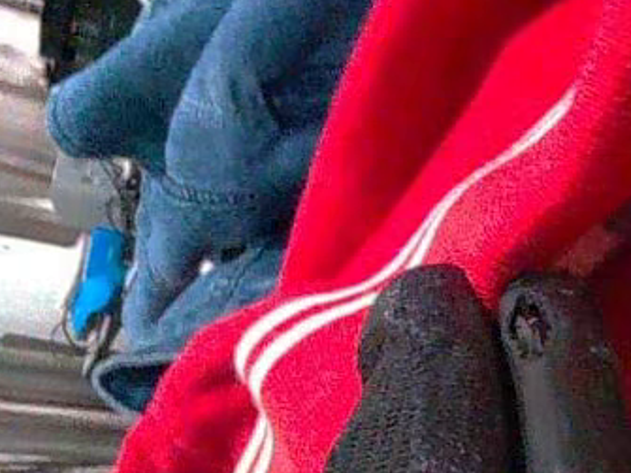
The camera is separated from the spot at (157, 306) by 39cm.
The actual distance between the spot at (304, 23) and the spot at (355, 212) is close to 9cm.
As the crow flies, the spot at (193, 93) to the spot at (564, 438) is 22cm.
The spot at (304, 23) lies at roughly 22cm from the camera.
